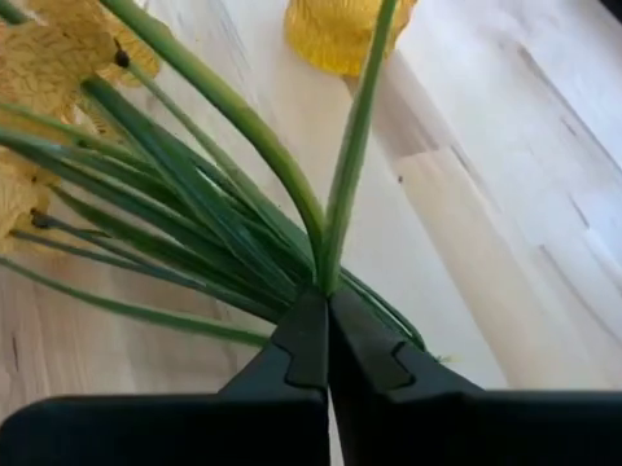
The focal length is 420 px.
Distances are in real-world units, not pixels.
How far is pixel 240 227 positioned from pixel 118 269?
0.063 metres

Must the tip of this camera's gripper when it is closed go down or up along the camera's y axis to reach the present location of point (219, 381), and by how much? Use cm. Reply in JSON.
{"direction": "down", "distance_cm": 3.4}

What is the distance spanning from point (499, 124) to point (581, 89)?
0.250 feet

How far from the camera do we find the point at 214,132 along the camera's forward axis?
192 mm

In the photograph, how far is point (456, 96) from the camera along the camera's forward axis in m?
0.242

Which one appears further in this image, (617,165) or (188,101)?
(617,165)

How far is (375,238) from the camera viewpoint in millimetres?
187

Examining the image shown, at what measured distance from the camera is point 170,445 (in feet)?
0.113

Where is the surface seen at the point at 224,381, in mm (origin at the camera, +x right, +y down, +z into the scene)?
(-31, 53, 147)

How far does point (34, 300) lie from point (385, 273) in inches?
5.36

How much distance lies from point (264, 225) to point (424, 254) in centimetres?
9.0

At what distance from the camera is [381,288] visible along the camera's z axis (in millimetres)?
177

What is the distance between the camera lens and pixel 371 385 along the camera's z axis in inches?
2.54

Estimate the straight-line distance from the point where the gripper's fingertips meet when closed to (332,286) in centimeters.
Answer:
0.7

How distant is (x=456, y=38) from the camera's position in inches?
10.52

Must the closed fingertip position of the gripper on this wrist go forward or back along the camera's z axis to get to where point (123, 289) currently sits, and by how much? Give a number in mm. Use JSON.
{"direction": "forward", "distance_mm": 42}

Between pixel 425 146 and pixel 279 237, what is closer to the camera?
pixel 279 237

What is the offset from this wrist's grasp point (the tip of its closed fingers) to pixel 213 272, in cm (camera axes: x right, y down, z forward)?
(-3.7, -0.6, 3.0)

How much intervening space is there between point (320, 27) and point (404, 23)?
0.048 meters

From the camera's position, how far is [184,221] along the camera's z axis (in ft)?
0.433

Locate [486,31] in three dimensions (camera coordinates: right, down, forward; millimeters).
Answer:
(113, -130, 277)

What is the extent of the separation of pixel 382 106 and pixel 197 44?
0.340 feet

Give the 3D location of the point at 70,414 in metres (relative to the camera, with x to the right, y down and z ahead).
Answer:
(-0.020, 0.015, 0.033)

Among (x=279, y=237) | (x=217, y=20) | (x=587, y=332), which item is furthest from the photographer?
(x=217, y=20)

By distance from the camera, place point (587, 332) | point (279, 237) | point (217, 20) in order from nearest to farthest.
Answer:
point (279, 237) < point (587, 332) < point (217, 20)

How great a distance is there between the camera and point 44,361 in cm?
13.5

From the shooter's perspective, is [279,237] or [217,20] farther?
[217,20]
